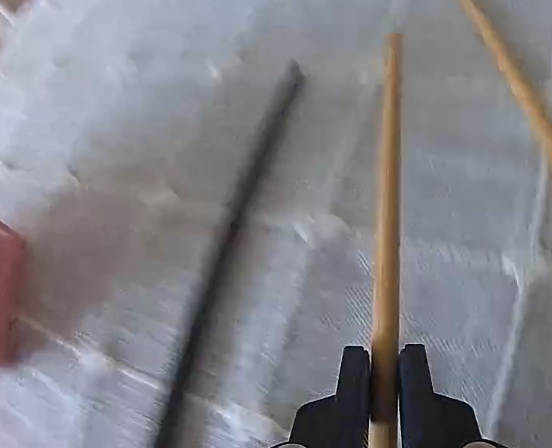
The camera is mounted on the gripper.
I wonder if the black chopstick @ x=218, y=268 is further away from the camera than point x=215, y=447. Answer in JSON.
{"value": true}
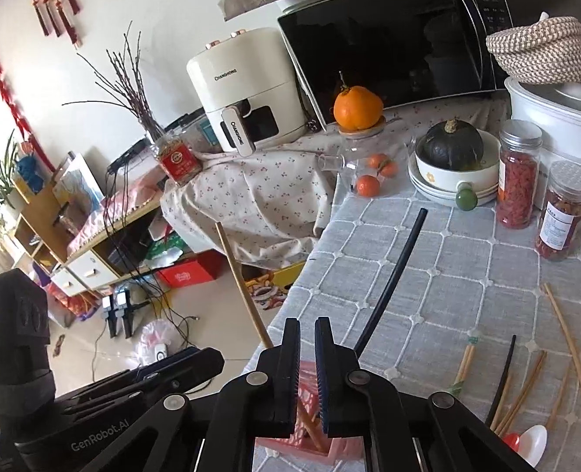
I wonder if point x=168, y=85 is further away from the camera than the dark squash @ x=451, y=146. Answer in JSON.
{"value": true}
